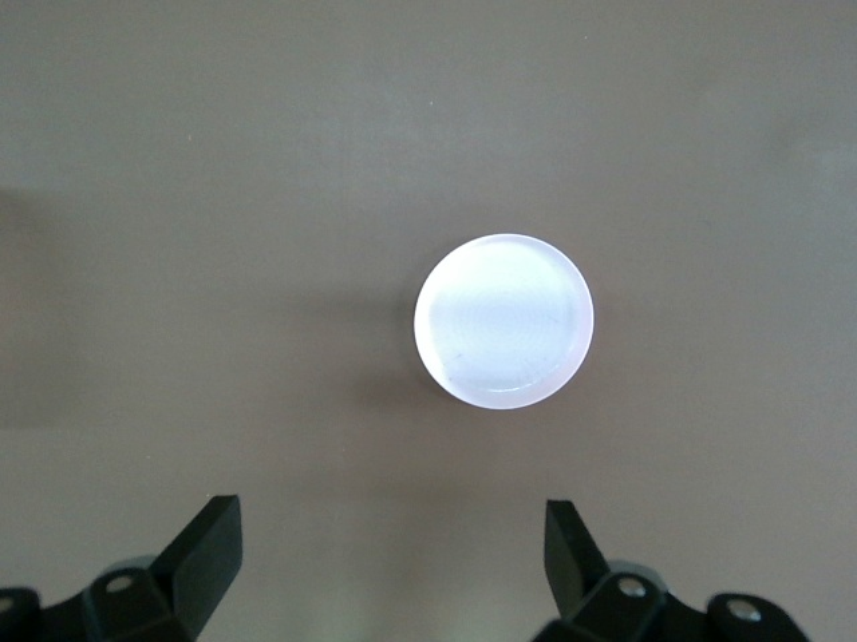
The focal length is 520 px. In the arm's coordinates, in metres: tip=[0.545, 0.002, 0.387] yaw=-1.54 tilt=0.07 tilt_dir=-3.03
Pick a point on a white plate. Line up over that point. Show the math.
White plate: pixel (504, 306)
Going straight down, the gripper lands at: (415, 315)
Offset right in the image ≈ 0.093 m
Offset up in the image ≈ 0.006 m
Image right, in the arm's axes = (cos(yaw), sin(yaw)) = (cos(-1.54), sin(-1.54)) = (0.031, -1.000)
Image up, in the arm's axes = (-sin(yaw), cos(yaw)) = (1.000, 0.031)
Move = offset right · image right + offset up · image up = 0.093 · (0.031, -1.000) + 0.006 · (1.000, 0.031) = (0.009, -0.093) m
Goal = tip + move = (0.545, 0.002) + (0.009, -0.093) = (0.554, -0.091) m
Distance to move = √(0.009² + (-0.093)²) = 0.093 m
Lined up to begin with (within 0.02 m)? 0.093 ≥ 0.02, so no
